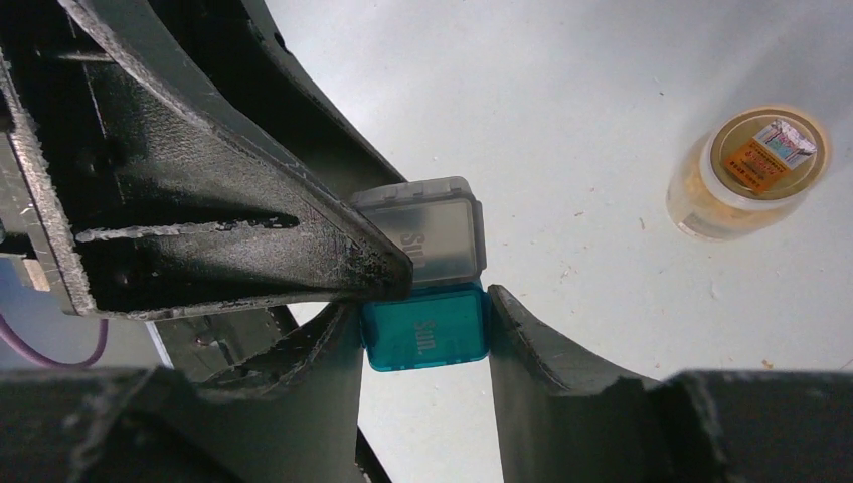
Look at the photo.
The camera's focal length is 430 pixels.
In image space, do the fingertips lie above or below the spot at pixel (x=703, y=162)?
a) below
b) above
a
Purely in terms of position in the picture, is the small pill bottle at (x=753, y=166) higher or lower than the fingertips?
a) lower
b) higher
b
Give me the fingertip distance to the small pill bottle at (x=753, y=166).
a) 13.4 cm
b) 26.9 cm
a
